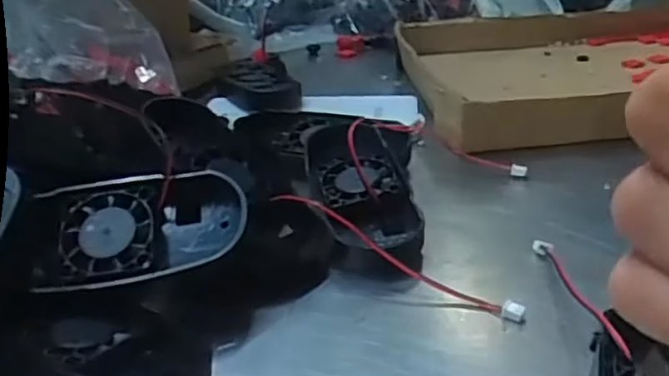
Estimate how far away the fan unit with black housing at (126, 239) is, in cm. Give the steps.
Opposite edges: (37, 246), (247, 214)
Actual span ≈ 9.0 cm
Span in the image = √((247 - 37)² + (246 - 214)²) = 212 px
Focal length ≈ 660 px
Depth = focal length × actual span / span in the image = 660 × 9.0 / 212 = 28.0 cm
